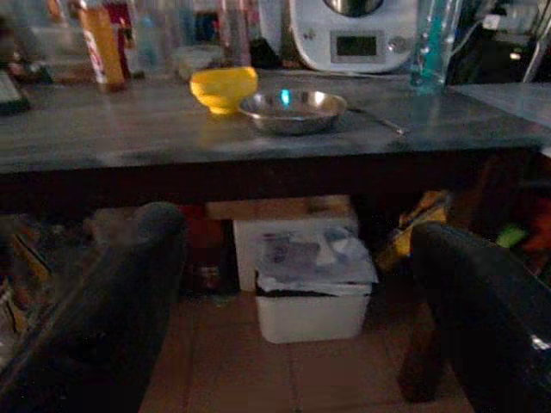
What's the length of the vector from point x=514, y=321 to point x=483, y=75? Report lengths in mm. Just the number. 1094
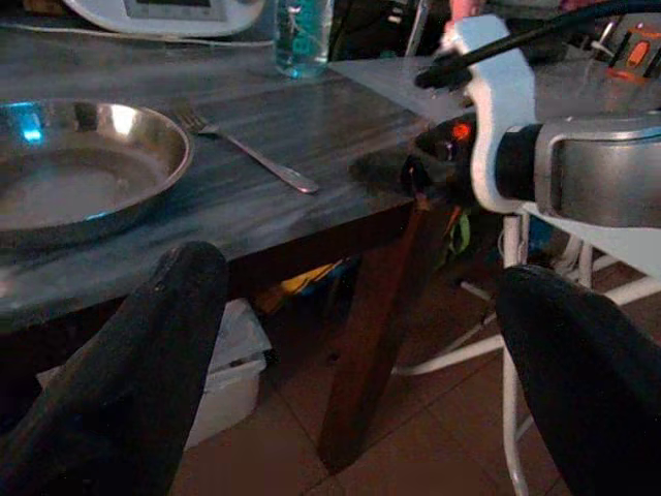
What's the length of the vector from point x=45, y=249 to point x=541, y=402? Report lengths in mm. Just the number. 254
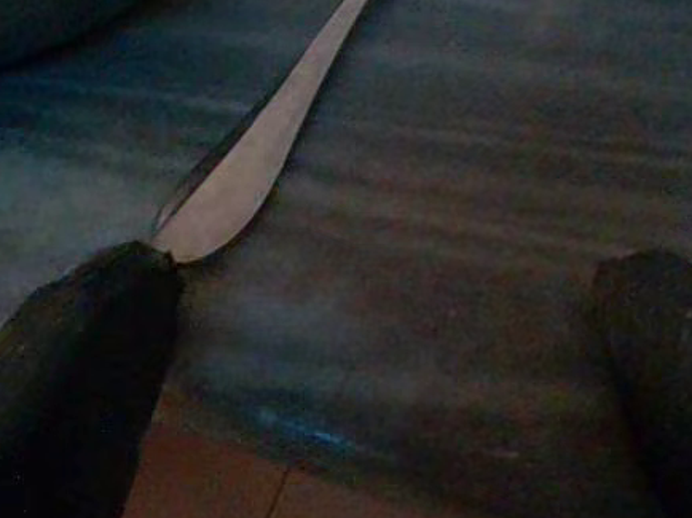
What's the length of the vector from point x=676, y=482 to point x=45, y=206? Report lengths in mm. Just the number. 110
